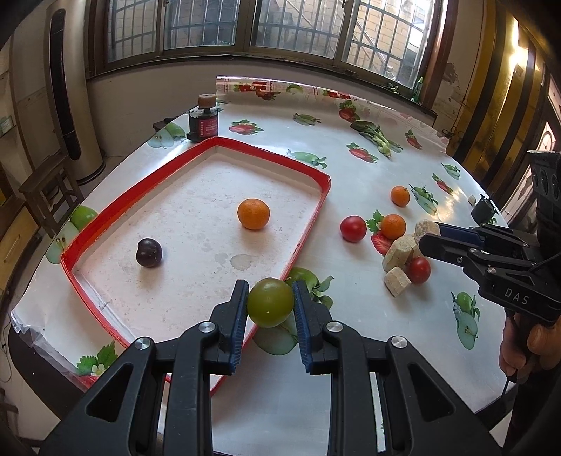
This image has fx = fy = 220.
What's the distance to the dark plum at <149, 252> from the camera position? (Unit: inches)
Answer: 7.1
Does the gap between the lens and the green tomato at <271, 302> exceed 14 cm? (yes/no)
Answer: no
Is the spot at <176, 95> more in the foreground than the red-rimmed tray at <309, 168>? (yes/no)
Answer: no
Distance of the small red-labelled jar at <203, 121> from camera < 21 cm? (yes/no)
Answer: no
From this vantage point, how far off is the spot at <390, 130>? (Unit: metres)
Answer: 0.598
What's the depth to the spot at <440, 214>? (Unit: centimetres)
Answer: 33.7
